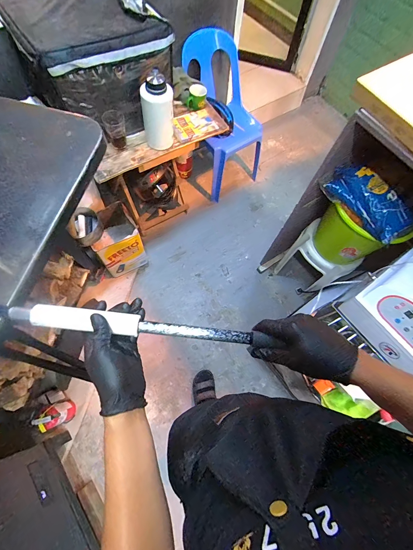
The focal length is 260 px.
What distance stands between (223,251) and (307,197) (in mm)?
755

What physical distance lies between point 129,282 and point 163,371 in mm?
557

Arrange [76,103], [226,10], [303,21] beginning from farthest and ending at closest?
[303,21] > [226,10] > [76,103]

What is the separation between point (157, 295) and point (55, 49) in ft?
3.972

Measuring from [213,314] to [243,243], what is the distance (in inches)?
21.06

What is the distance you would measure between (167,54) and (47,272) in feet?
3.206

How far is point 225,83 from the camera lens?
174.9 cm

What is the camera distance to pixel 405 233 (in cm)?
92.2

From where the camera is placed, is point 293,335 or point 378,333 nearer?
point 293,335

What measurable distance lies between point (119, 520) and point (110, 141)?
4.034ft

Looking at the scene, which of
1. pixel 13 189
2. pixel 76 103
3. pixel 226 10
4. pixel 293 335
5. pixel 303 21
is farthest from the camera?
pixel 303 21

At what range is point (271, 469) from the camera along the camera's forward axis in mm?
297

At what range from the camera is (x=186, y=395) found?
1419mm

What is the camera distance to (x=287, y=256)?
154.3 centimetres

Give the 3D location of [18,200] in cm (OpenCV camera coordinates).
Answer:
(-34.4, -13.6, 47.7)

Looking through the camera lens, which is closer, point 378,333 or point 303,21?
point 378,333

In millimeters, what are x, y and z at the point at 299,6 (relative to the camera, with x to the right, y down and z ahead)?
(690, -1998, 1937)

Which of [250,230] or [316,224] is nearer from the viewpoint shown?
[316,224]

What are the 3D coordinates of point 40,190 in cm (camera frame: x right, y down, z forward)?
(-30.9, -15.8, 48.8)

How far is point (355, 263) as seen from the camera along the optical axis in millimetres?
1181

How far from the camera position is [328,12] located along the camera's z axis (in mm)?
1736

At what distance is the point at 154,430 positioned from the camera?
4.438ft

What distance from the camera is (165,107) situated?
1.005 meters
